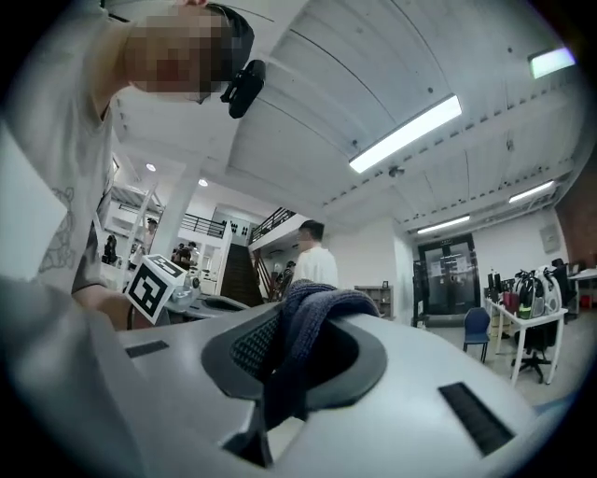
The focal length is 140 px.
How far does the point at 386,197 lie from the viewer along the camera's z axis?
7.801 feet

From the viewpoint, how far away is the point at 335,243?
401.1cm

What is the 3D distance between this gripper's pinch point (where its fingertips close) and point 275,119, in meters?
1.799

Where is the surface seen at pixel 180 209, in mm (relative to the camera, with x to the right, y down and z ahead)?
(-1501, -335, 1454)

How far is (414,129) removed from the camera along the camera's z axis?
796 millimetres

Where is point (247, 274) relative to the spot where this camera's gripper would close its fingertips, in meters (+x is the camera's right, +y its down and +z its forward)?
(-2.041, 1.480, 5.171)

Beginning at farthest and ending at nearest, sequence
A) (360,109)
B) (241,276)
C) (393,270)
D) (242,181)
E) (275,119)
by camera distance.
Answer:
(241,276), (393,270), (242,181), (275,119), (360,109)

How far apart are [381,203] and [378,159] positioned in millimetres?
1643

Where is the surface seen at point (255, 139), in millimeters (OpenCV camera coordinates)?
(-561, -1220, 1536)

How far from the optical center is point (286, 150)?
169.2 centimetres

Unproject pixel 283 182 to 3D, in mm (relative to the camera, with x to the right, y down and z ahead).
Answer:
(-279, -910, 2298)

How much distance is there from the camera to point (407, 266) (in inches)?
112.17

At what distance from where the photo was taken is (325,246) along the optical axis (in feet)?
14.172

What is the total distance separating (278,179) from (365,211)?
6.406 ft

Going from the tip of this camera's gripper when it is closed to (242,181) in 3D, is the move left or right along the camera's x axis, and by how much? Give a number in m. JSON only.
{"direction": "left", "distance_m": 0.886}

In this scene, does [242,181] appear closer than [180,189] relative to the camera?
No

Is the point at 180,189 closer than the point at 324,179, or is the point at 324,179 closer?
the point at 180,189

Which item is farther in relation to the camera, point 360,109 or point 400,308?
point 400,308

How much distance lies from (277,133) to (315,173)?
2.680 feet

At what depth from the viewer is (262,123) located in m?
1.331

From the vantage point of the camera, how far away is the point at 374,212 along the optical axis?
2899mm

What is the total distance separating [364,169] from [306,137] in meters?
0.783

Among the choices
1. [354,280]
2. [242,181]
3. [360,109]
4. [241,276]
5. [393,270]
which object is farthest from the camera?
[241,276]

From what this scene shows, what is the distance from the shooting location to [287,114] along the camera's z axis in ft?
4.021

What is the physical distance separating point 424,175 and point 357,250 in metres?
2.163

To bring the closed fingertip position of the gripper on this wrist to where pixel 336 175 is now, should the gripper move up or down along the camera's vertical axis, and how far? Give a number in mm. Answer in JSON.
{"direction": "up", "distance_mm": 991}

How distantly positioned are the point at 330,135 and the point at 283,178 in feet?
3.393
